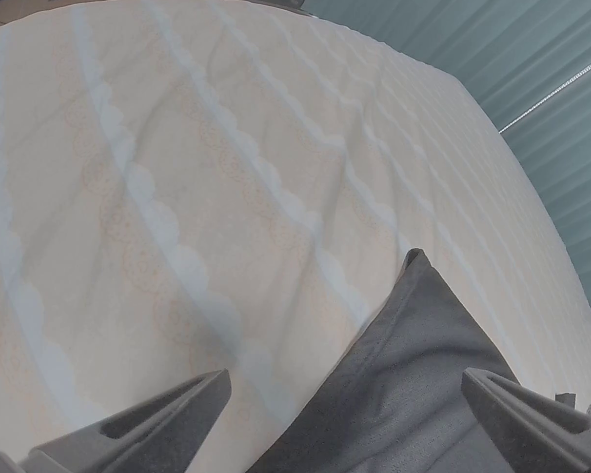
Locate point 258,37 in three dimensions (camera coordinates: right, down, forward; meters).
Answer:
(-0.051, -0.228, 0.253)

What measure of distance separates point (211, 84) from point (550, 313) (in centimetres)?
64.8

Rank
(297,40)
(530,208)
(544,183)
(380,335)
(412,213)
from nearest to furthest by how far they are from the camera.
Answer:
(380,335) < (412,213) < (297,40) < (530,208) < (544,183)

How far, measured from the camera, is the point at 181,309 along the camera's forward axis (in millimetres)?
116

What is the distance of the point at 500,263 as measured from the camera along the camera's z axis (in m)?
0.285

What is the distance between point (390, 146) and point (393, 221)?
0.360 feet

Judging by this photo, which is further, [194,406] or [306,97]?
[306,97]

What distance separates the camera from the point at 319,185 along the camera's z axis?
0.188 m

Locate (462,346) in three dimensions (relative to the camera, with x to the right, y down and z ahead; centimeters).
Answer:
(13.7, 9.3, 17.1)

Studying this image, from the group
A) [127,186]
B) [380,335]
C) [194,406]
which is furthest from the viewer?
[380,335]

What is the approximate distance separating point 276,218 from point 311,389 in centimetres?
10.4

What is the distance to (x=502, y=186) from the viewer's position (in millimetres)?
456

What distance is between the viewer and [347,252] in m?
0.174

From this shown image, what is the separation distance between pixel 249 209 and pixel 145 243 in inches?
2.46

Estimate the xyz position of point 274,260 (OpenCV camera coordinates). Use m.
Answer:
(-0.012, 0.014, 0.148)

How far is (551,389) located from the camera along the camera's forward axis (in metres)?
0.230

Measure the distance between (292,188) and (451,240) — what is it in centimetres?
18.7

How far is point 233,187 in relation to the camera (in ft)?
0.521

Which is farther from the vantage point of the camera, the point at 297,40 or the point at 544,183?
the point at 544,183

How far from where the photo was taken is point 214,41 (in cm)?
21.6

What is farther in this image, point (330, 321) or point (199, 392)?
point (330, 321)

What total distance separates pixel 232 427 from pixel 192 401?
4.5cm

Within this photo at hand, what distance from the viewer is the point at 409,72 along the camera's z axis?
476mm
